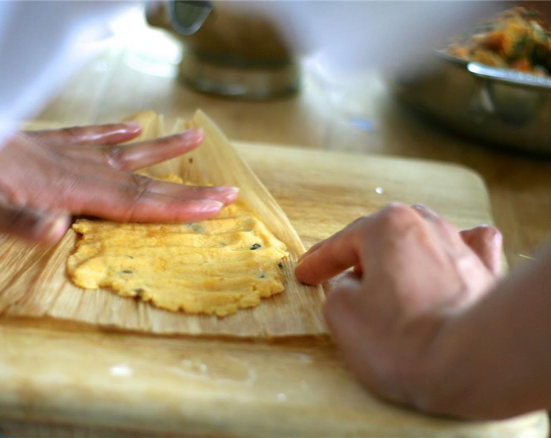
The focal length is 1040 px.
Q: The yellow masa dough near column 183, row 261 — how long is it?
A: The overall length of the yellow masa dough near column 183, row 261 works out to 12.0 cm.
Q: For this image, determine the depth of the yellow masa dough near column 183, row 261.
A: The camera's distance to the yellow masa dough near column 183, row 261 comes out to 58.8 cm.
